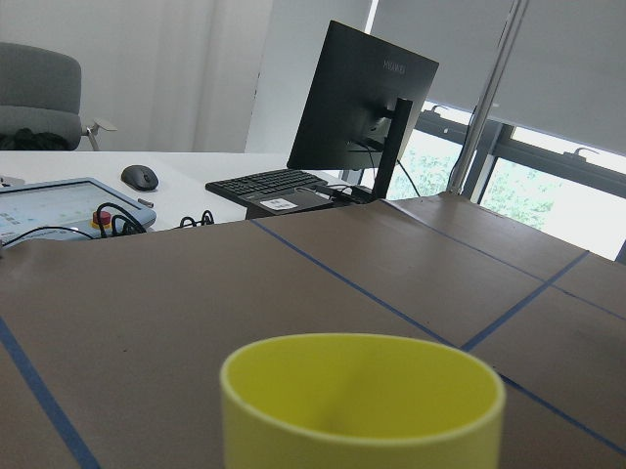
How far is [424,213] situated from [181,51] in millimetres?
1878

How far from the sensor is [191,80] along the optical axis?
2.39m

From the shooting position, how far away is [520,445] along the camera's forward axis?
419 mm

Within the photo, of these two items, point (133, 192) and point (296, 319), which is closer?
point (296, 319)

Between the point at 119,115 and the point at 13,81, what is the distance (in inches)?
26.62

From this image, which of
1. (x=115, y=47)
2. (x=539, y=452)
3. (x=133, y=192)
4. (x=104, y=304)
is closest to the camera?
(x=539, y=452)

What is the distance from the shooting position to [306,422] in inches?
5.89

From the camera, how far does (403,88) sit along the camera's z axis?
46.03 inches

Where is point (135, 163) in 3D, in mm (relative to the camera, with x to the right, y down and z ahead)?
(-467, -192, 1194)

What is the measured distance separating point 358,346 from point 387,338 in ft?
0.03

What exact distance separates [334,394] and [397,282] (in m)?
0.54

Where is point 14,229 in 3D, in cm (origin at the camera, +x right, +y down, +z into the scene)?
(-45.6, -1.1, 69.0)

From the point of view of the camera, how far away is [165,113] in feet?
8.30

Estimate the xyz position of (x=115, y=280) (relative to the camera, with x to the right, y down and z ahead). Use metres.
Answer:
(-0.217, 0.049, 0.501)

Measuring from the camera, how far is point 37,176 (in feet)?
3.13

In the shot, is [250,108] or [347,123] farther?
[250,108]

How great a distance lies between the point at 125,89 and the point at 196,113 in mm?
402

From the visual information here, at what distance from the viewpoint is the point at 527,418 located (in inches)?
18.02

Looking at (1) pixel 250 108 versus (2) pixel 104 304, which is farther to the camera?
(1) pixel 250 108

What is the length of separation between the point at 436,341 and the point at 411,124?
914mm

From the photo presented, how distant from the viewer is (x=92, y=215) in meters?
0.76

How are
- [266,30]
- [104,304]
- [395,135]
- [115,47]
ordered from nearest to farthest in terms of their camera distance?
[104,304]
[395,135]
[266,30]
[115,47]

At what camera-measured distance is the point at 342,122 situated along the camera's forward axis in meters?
1.05
